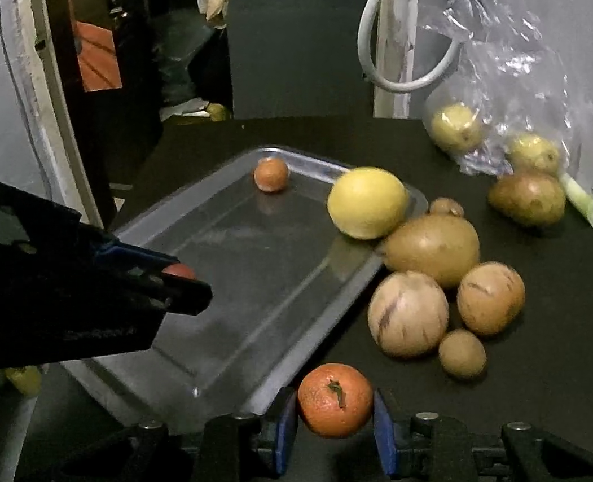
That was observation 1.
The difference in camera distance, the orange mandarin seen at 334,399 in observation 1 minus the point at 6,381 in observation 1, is -0.96 m.
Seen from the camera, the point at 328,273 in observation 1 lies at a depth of 0.31 m.
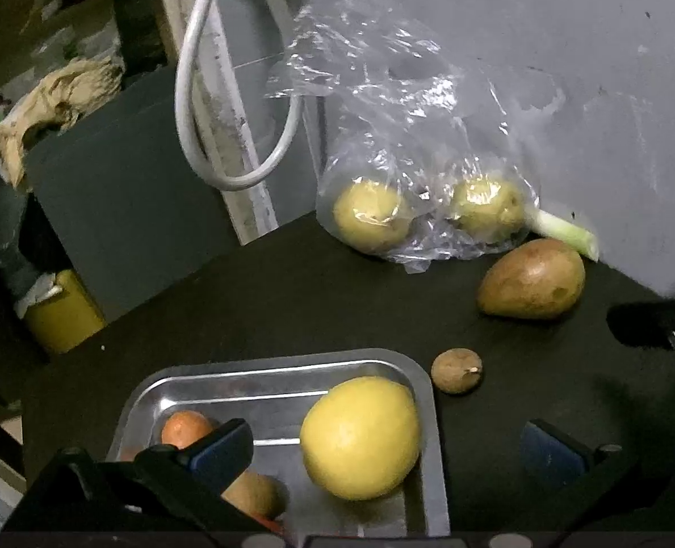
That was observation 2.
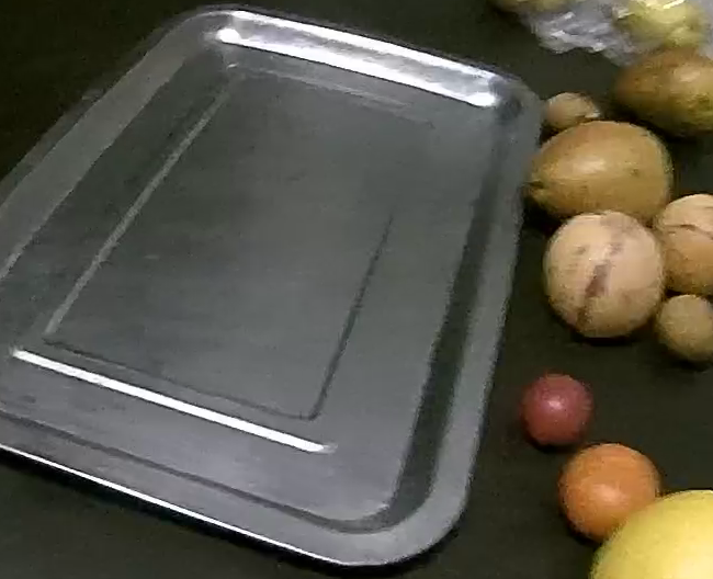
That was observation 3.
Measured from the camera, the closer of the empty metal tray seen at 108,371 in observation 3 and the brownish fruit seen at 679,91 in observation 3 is the empty metal tray.
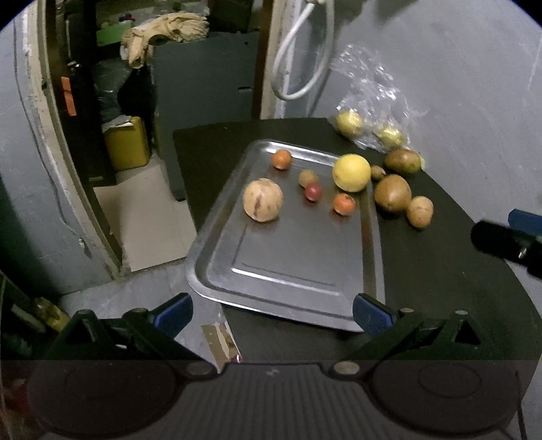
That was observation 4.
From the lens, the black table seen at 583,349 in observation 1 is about 0.24 m away.
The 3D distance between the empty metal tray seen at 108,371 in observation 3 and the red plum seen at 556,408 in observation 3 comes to 0.15 m.
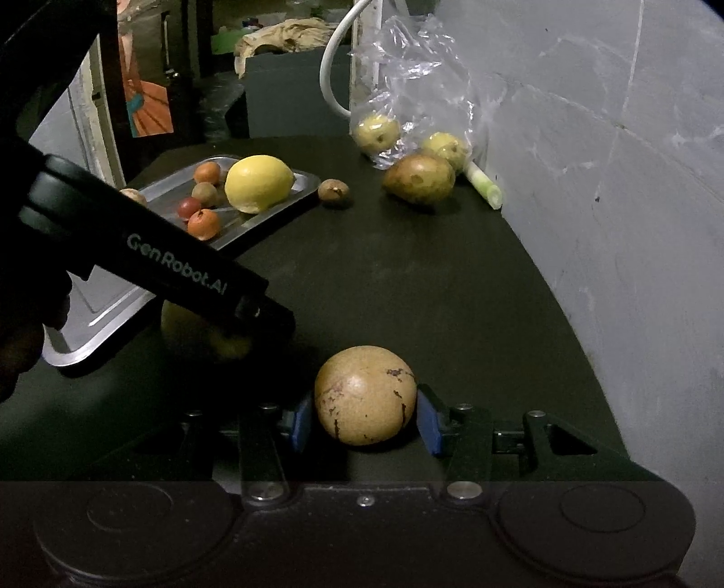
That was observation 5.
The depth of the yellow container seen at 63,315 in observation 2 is 1.30 m.
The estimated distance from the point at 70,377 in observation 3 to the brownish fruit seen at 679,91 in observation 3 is 0.35 m.
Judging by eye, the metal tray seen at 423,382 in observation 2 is 0.23 m from the camera.
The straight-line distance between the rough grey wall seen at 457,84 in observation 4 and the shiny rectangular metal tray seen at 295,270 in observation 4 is 0.48 m.
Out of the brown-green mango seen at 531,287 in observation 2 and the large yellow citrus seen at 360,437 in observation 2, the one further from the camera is the brown-green mango.
